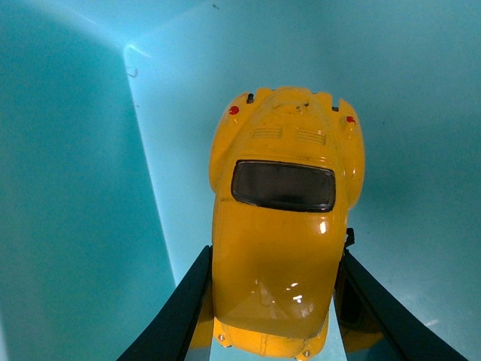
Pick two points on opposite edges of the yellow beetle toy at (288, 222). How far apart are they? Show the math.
Physical size ≈ 3.6 cm
Edges: (213, 209), (346, 233)
Size in the image = √((346 - 213)² + (233 - 209)²) = 135 px
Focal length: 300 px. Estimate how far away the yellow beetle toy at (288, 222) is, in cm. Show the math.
Depth = focal length · physical size / size in the image = 300 · 3.6 / 135 = 8.0 cm
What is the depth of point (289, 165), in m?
0.078
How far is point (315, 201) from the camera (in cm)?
7.6
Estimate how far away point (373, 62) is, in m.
0.156
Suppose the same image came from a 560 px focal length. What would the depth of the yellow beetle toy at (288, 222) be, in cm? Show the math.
Depth = focal length · physical size / size in the image = 560 · 3.6 / 135 = 14.9 cm
